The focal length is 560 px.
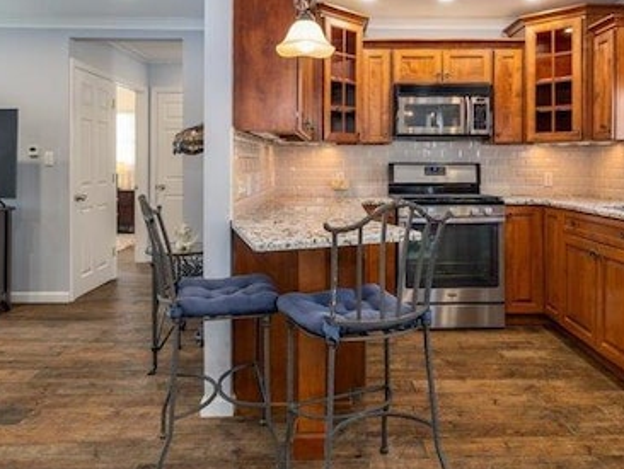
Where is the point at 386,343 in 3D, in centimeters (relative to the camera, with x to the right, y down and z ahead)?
(29, 42, 224)

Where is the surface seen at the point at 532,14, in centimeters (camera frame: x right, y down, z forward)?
(180, -180, 433)

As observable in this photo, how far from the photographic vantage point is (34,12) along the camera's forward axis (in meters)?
4.73

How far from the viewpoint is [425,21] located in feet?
15.6

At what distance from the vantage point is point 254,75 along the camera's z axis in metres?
2.81

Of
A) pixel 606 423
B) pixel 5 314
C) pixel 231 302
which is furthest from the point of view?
pixel 5 314

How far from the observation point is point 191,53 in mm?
5032

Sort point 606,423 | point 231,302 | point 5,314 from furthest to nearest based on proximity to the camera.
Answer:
point 5,314 → point 606,423 → point 231,302

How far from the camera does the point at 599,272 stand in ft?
11.1

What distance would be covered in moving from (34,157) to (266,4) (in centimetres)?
324

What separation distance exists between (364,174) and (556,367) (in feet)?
7.32

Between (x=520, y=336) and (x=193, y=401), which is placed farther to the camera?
(x=520, y=336)

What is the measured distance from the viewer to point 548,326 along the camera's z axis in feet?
14.2

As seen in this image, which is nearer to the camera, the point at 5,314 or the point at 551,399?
the point at 551,399

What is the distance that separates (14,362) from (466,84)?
382 centimetres

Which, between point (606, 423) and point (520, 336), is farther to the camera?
point (520, 336)

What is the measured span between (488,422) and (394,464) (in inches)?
24.3

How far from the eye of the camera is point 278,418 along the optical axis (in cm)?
274

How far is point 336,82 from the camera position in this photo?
175 inches

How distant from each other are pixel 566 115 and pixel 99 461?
3.90m

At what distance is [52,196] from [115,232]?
1.16 meters

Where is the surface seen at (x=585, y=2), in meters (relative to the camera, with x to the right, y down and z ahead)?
(2.20, -1.86, 4.24)

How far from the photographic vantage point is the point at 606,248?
328 centimetres
